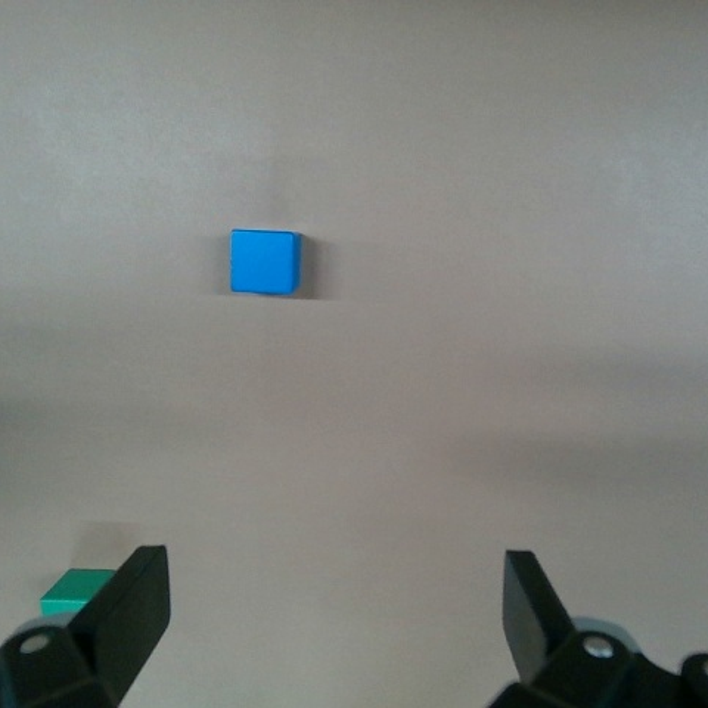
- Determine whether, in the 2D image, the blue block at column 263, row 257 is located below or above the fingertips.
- above
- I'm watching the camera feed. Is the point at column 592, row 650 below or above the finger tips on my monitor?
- below
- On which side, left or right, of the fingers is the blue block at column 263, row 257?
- left
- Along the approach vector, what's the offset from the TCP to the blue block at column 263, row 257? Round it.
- about 30cm
